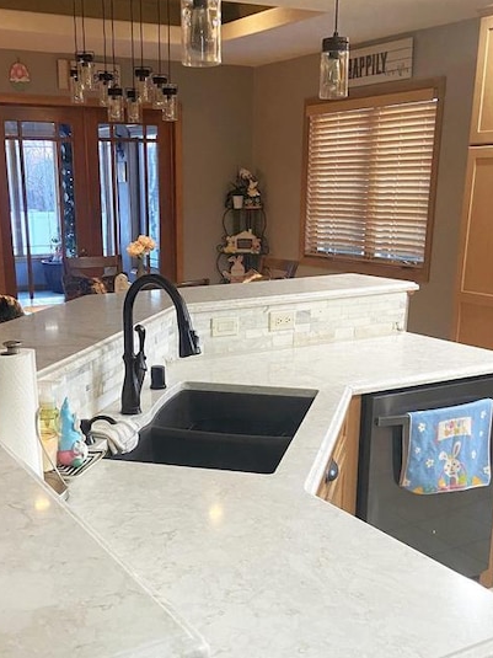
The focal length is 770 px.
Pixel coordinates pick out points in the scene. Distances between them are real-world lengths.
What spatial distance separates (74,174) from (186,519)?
17.3ft

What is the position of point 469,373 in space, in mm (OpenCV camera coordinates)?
(769, 158, 2713)

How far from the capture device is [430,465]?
8.40 ft

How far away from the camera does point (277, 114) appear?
681 centimetres

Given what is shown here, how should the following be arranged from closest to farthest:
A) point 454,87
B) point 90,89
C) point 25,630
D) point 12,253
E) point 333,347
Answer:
point 25,630
point 333,347
point 90,89
point 454,87
point 12,253

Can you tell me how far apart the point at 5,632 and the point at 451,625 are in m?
0.66

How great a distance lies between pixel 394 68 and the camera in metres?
5.49

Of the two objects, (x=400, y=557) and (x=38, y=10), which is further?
(x=38, y=10)

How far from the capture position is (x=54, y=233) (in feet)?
20.6

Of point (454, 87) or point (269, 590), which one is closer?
point (269, 590)

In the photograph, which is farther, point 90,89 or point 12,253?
point 12,253

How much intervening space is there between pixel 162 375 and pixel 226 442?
0.40 metres

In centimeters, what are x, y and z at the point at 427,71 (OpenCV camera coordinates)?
(117, -167, 531)

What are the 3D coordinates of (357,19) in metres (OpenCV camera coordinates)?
(0.67, -1.89, 4.98)

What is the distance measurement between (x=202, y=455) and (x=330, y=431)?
1.18 feet

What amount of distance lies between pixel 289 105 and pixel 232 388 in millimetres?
4676

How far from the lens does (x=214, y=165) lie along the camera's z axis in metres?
6.97

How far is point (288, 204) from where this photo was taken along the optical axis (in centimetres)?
680

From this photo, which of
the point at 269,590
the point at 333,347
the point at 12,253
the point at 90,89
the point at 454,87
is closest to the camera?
the point at 269,590

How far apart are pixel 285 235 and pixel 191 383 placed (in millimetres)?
4494

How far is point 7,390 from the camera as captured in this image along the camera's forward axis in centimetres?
135

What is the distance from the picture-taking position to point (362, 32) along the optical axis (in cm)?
547

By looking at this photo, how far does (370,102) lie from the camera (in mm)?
5778
